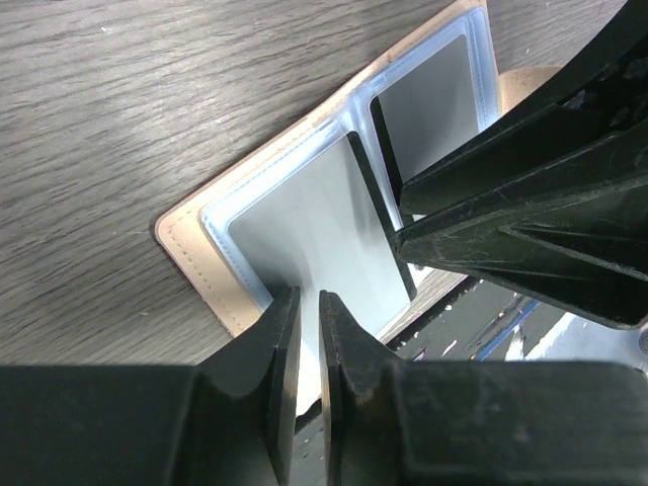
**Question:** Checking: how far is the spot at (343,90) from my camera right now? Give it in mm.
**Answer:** 146 mm

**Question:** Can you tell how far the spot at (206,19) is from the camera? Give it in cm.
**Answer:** 11 cm

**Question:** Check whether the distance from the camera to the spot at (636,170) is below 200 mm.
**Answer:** yes

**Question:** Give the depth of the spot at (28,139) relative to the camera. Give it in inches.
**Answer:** 4 in

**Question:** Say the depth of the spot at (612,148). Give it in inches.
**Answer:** 4 in

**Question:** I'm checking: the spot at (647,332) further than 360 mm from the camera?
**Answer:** yes

